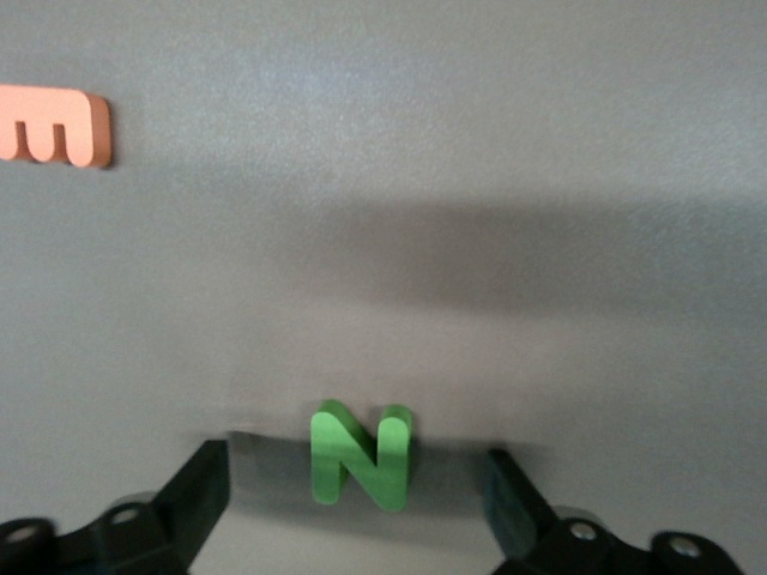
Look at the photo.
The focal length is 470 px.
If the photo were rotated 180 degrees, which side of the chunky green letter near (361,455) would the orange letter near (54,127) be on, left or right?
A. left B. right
B.
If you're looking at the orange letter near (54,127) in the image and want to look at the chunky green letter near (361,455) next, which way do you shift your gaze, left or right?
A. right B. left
A.
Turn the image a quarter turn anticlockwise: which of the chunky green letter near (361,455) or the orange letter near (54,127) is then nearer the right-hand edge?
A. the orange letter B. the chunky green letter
B.
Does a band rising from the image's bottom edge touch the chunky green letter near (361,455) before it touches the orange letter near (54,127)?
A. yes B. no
A.
